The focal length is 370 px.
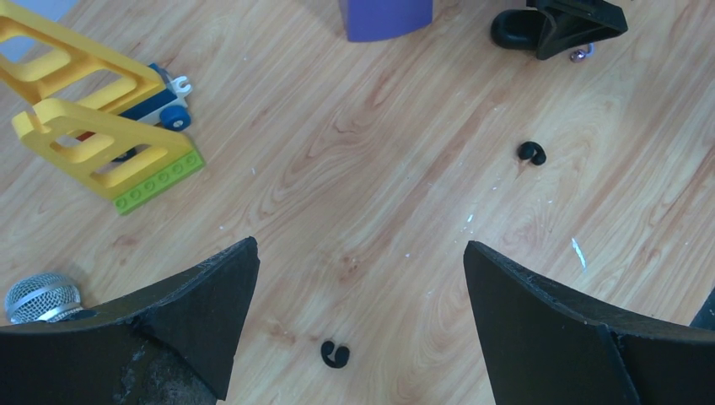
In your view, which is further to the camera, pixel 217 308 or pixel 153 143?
pixel 153 143

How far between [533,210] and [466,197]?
0.212 feet

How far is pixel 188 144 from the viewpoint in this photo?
0.355 metres

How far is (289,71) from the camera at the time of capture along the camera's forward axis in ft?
1.263

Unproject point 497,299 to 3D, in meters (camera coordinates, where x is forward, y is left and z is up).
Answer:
(0.113, -0.041, -0.029)

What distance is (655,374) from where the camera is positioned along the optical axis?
0.053m

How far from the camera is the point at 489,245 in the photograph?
1.134 feet

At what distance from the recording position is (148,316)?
74 mm

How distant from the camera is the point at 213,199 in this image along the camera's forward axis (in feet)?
1.194

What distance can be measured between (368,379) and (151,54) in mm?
406

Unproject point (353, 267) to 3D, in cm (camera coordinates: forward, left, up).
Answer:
(34.7, 1.0, -5.8)

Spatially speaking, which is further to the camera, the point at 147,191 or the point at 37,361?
the point at 147,191

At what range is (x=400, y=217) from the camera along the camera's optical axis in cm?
35.4

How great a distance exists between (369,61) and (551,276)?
0.279 meters

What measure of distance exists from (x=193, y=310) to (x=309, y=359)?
26.7cm

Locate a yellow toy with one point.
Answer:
(94, 126)

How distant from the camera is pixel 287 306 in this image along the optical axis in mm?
343
